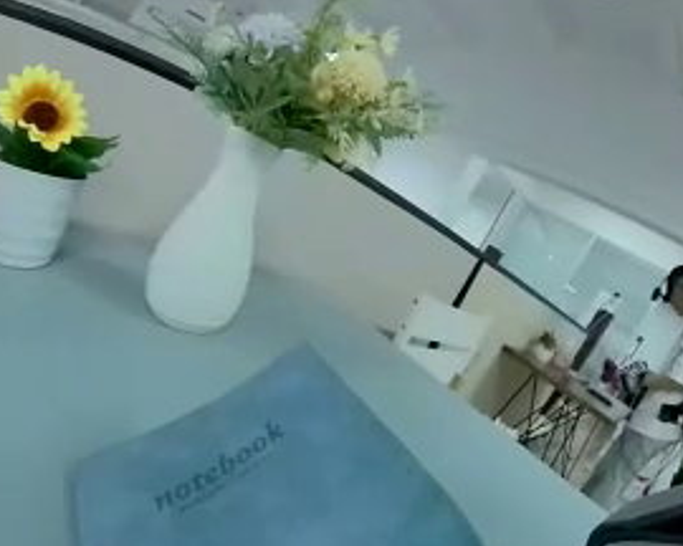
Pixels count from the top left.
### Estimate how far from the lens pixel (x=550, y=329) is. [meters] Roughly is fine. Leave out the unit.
1.8

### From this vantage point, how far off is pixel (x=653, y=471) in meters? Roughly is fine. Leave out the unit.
1.2

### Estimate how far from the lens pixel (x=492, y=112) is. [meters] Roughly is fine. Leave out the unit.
4.1

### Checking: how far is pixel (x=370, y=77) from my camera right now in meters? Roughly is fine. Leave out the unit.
0.4

